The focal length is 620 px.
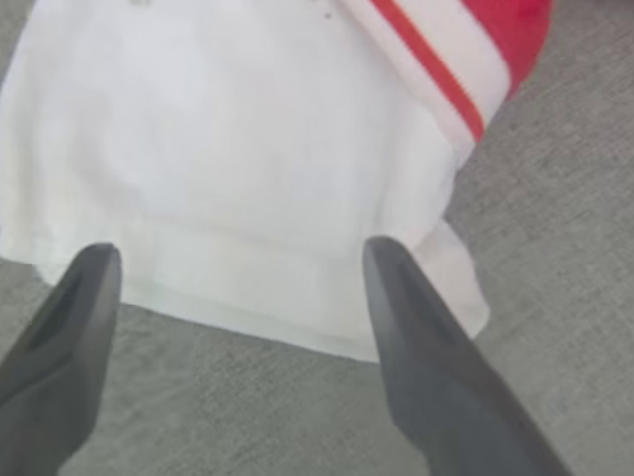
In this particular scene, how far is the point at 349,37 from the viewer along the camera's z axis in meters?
0.154

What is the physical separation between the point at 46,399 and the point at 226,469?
0.294 ft

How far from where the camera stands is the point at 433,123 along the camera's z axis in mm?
144

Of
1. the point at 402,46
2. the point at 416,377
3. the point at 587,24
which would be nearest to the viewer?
the point at 416,377

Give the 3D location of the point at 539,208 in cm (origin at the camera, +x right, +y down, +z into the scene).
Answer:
(5.7, -0.8, 16.2)

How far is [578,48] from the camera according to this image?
0.537 feet

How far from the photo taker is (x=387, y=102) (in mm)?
150

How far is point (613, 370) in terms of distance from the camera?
164 mm

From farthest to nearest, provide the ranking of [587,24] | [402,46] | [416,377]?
[587,24] > [402,46] > [416,377]

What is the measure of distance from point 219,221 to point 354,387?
0.054 meters

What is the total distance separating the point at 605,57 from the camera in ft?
0.539

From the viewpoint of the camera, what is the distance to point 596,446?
0.164 meters

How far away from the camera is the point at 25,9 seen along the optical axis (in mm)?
157

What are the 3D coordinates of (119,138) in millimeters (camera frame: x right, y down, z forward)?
(-51, -26, 156)

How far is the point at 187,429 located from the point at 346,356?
0.044 metres

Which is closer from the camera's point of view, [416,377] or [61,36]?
[416,377]

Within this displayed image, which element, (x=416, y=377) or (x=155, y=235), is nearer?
(x=416, y=377)

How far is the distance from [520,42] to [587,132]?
0.118 ft

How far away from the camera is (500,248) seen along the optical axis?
161 mm

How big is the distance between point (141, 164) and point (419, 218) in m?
0.071

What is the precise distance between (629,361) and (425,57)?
0.095 metres

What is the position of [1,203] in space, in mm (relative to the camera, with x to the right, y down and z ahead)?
(-80, -9, 151)

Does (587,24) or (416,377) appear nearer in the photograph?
(416,377)
